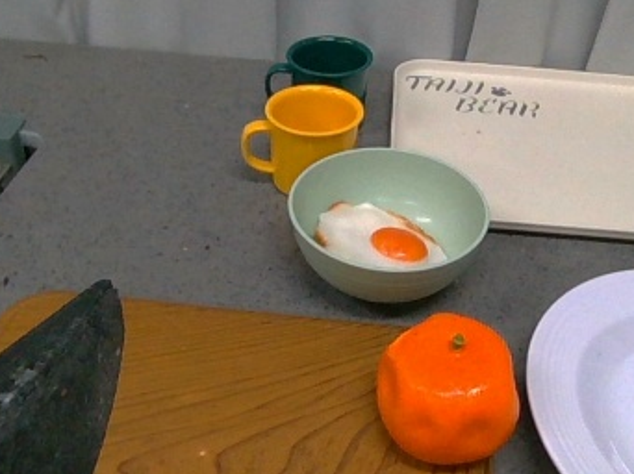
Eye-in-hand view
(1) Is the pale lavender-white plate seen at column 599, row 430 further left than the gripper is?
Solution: No
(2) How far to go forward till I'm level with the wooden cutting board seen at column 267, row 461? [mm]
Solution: The wooden cutting board seen at column 267, row 461 is 174 mm ahead.
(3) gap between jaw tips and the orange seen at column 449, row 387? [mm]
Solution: Around 271 mm, I'd say.
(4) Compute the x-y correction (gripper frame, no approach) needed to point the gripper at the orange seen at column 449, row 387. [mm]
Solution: The alignment correction needed for the orange seen at column 449, row 387 in the gripper's own frame is 35 mm to the right and 201 mm down.
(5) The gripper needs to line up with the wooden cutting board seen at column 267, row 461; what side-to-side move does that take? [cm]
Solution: About 5.5 cm to the left.
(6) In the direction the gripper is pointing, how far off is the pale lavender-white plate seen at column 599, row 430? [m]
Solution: 0.201 m forward.
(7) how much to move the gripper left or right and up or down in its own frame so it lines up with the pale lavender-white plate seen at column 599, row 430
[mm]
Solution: Aligning the claw with the pale lavender-white plate seen at column 599, row 430 in the gripper's frame takes 123 mm to the right and 257 mm down.
